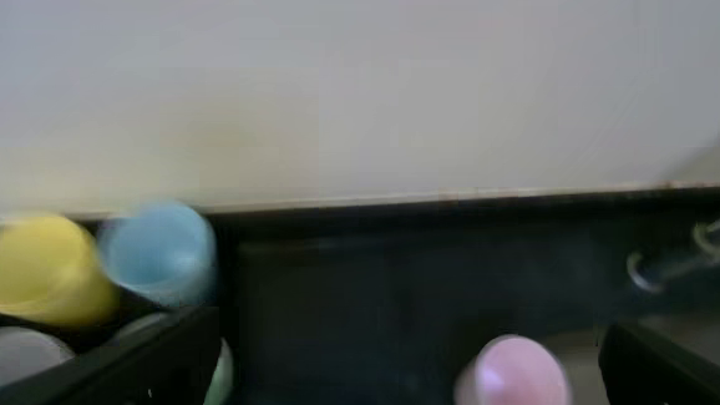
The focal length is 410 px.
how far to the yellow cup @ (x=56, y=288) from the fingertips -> Looks like 30.4 cm.
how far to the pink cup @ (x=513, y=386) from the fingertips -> Looks like 31.3 cm.
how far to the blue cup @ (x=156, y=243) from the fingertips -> Looks like 29.7 cm.
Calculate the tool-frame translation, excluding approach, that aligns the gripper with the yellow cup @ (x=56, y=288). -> Move the gripper 24.7 cm to the left and 10.1 cm down.
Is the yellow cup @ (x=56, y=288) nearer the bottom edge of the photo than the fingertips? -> No.
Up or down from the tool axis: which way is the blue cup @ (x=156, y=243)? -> To aim directly at the blue cup @ (x=156, y=243), the end effector must shift, in its own frame, down.
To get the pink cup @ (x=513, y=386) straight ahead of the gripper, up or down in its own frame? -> In the gripper frame, the vertical direction toward the pink cup @ (x=513, y=386) is down.
